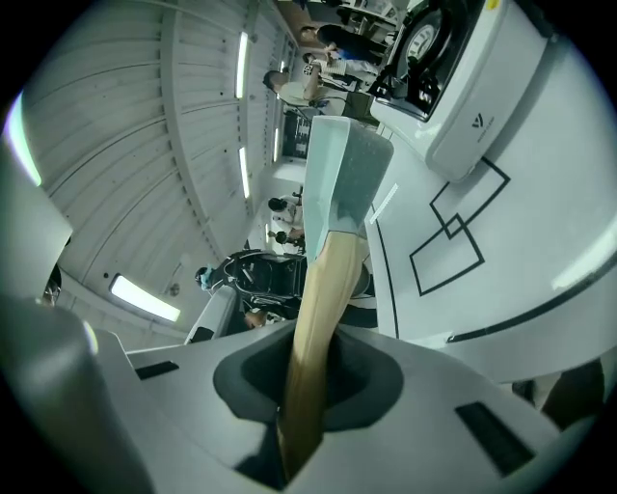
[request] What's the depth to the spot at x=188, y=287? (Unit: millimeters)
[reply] Estimated at 2357 mm.
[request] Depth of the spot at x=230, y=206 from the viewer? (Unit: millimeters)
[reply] Looks like 3603 mm.
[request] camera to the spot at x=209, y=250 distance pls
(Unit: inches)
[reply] 118.6 in or so.
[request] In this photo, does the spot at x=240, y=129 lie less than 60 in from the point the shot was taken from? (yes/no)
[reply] no
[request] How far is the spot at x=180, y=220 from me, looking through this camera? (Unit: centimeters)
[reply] The depth is 193.6 cm.
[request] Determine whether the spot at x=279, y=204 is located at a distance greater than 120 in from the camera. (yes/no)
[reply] no
